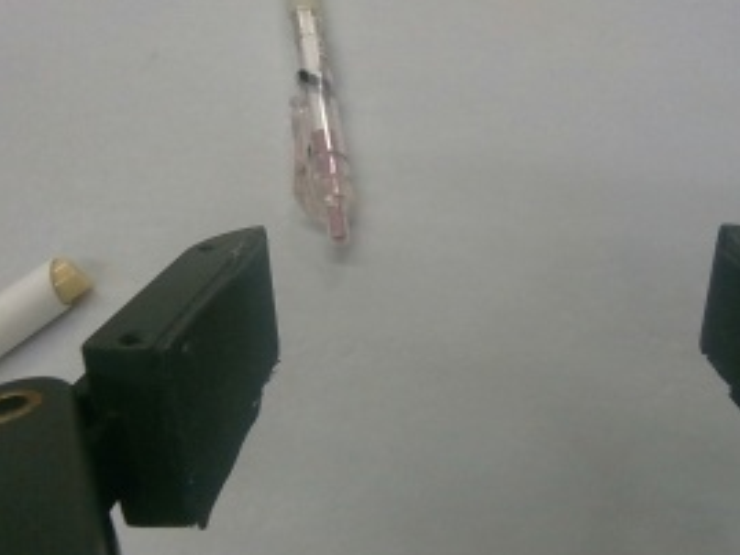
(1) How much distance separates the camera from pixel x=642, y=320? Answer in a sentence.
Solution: Pixel x=642, y=320 has a depth from the camera of 0.138 metres.
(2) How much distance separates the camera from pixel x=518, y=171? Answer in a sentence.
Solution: Pixel x=518, y=171 has a depth from the camera of 0.167 metres.
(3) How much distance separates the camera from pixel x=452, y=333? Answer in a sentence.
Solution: Pixel x=452, y=333 has a depth from the camera of 0.145 metres.
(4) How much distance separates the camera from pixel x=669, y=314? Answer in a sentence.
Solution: Pixel x=669, y=314 has a depth from the camera of 0.138 metres.
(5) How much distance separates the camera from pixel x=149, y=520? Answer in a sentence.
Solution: Pixel x=149, y=520 has a depth from the camera of 0.077 metres.
